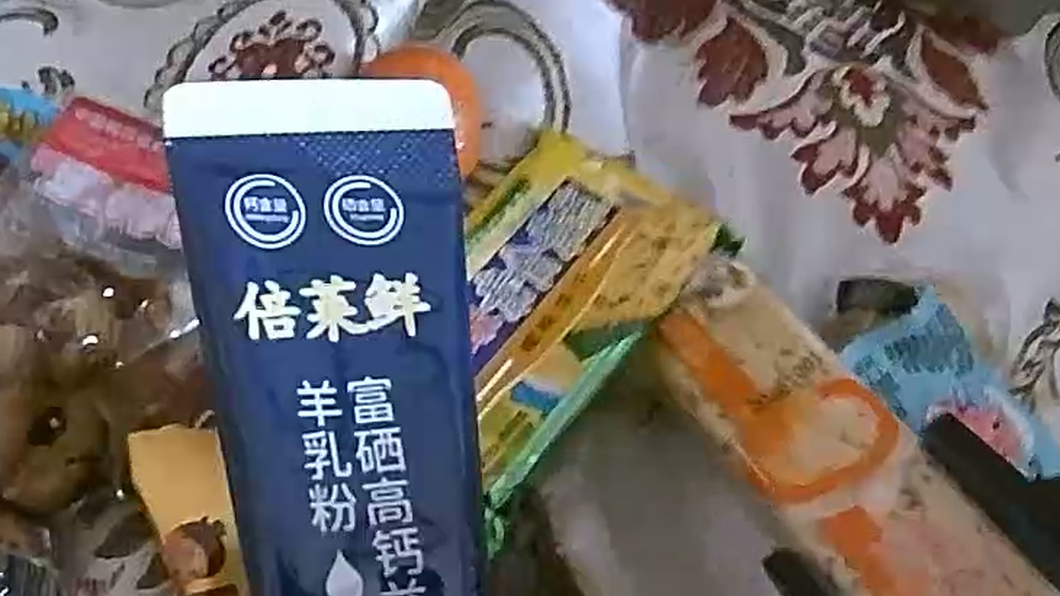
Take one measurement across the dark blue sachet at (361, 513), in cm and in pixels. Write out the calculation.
True size ≈ 3.0 cm
Edges: (237, 530), (484, 498)
Apparent size = sqrt((484 - 237)^2 + (530 - 498)^2) = 249 px
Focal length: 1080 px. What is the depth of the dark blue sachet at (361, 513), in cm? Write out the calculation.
Depth = focal length * true size / apparent size = 1080 * 3.0 / 249 = 13.0 cm
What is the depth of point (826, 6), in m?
0.30
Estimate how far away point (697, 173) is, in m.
0.29
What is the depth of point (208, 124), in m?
0.12
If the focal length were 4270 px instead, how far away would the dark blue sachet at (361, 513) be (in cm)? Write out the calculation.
Depth = focal length * true size / apparent size = 4270 * 3.0 / 249 = 51.4 cm
